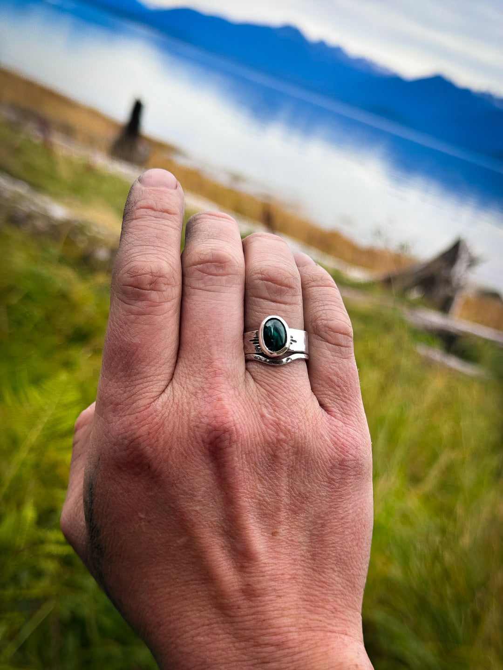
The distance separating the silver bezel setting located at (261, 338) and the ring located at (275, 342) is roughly 0.5 centimeters.
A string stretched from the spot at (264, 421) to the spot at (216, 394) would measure 1.8 centimeters.
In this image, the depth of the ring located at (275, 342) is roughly 19.9 centimeters.
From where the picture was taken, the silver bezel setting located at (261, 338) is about 19.9 centimeters away.
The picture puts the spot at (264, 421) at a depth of 20.1 centimeters.
